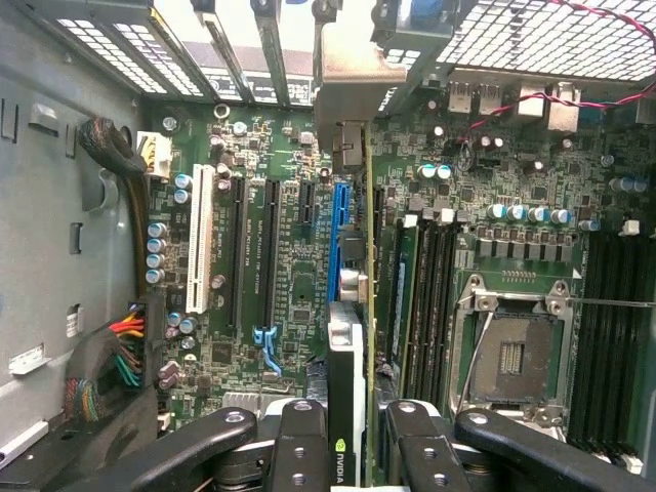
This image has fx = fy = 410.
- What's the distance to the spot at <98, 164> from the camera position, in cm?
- roughly 18.3 cm
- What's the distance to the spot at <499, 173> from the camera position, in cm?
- roughly 24.9 cm
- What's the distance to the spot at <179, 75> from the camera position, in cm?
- roughly 19.8 cm
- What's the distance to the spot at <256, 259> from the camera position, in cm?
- roughly 24.7 cm
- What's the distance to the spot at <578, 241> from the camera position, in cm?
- roughly 25.4 cm
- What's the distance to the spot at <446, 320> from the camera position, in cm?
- roughly 24.9 cm
